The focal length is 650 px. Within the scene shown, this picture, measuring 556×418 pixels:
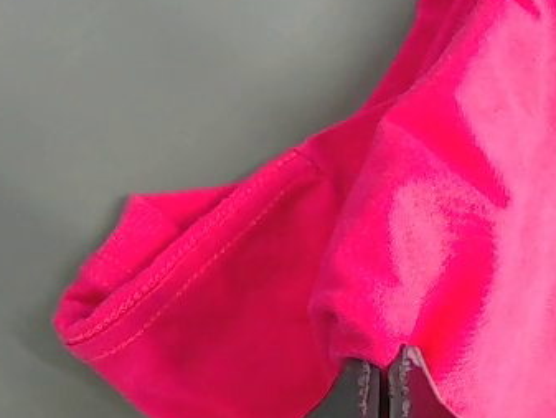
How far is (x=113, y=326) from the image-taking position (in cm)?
18.1

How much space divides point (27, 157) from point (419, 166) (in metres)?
0.108

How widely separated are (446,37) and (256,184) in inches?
3.40

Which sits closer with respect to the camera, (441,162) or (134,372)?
(441,162)

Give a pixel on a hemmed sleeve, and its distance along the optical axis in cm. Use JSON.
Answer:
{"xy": [174, 294], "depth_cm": 18.9}

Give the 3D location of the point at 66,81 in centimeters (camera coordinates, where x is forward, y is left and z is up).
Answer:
(19.8, 5.9, 3.5)

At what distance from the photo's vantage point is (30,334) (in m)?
0.184

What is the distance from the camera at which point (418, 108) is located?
17.0cm

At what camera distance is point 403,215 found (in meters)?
0.152

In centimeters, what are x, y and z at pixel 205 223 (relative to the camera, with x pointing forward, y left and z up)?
(19.2, 2.0, -0.5)

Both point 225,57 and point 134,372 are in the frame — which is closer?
point 134,372

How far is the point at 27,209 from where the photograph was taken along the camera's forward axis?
0.189m

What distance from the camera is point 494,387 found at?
0.179 m

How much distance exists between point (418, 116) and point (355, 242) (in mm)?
42

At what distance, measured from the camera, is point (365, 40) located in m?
0.228

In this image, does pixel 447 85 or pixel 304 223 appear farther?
pixel 304 223

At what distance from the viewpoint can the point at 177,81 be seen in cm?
20.7

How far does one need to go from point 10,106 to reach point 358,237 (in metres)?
0.106
